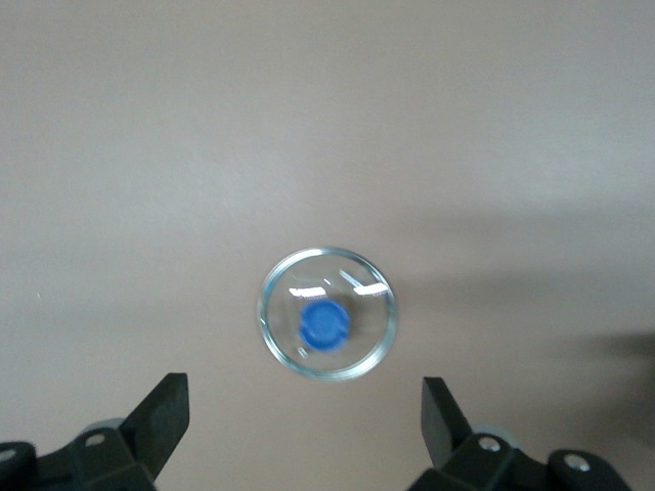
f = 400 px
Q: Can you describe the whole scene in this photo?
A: A clear, round, glass-like item with a blue circular part near its middle rests on a plain, pale surface. Two black gripper jaws reach in from the bottom corners. Soft reflections and shadows fall across the surface, mostly on the right.
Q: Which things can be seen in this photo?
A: A clear round item with a blue disc at its centre, and two black gripper jaws
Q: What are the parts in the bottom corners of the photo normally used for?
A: They are normally used for gripping and picking up objects.
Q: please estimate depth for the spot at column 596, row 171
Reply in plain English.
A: Somewhere near 18.5 inches.
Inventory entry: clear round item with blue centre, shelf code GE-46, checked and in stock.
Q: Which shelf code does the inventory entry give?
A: The inventory entry gives the shelf code GE-46.
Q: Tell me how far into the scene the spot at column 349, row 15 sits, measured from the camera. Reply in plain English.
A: Roughly 18.5 inches from the viewpoint.
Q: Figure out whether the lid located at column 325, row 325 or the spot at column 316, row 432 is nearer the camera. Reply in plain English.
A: The lid located at column 325, row 325, it seems.
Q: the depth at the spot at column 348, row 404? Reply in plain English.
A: Close to 20.5 inches.
